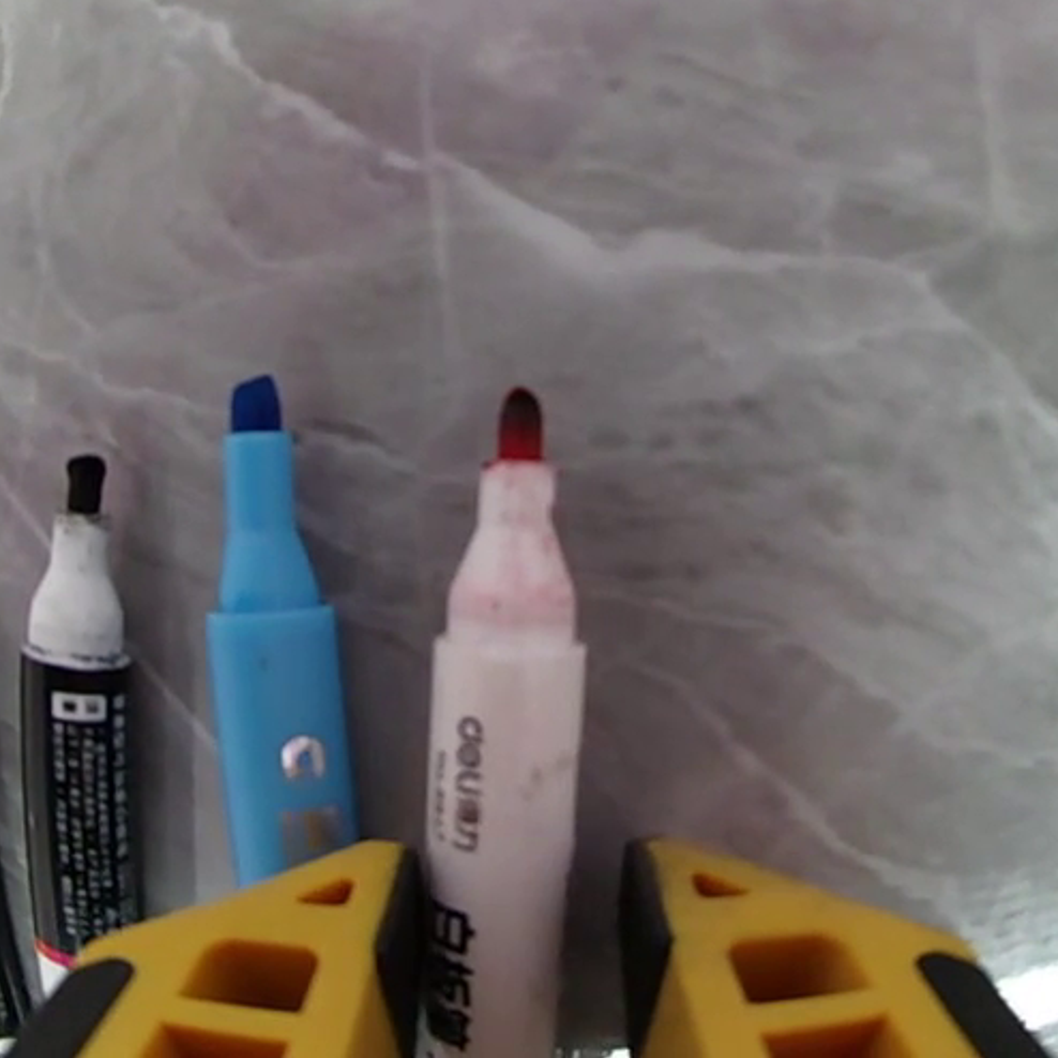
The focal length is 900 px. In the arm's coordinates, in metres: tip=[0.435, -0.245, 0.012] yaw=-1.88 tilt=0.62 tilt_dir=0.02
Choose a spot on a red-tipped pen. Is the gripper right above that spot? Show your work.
Red-tipped pen: pixel (506, 701)
Going straight down, the gripper lands at: (552, 873)
Gap right in the image ≈ -0.001 m
Gap up in the image ≈ 0.023 m
Image right, in the arm's axes = (cos(yaw), sin(yaw)) = (cos(-1.88), sin(-1.88)) = (-0.304, -0.953)
Image up, in the arm's axes = (-sin(yaw), cos(yaw)) = (0.953, -0.304)
Move = gap right × image right + gap up × image up = -0.001 × (-0.304, -0.953) + 0.023 × (0.953, -0.304) = (0.022, -0.006) m
New position = tip + move = (0.435, -0.245) + (0.022, -0.006) = (0.457, -0.251) m
Length of the move = √(0.022² + (-0.006)²) = 0.023 m
Lined up (within 0.02 m)? 0.023 ≥ 0.02, so no
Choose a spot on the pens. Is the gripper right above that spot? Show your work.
Pens: pixel (76, 701)
Going straight down, the gripper lands at: (552, 873)
Gap right in the image ≈ -0.057 m
Gap up in the image ≈ 0.017 m
Image right, in the arm's axes = (cos(yaw), sin(yaw)) = (cos(-1.88), sin(-1.88)) = (-0.304, -0.953)
Image up, in the arm's axes = (-sin(yaw), cos(yaw)) = (0.953, -0.304)
Move = gap right × image right + gap up × image up = -0.057 × (-0.304, -0.953) + 0.017 × (0.953, -0.304) = (0.034, 0.049) m
New position = tip + move = (0.435, -0.245) + (0.034, 0.049) = (0.469, -0.196) m
Length of the move = √(0.034² + 0.049²) = 0.060 m
Lined up (within 0.02 m)? 0.060 ≥ 0.02, so no
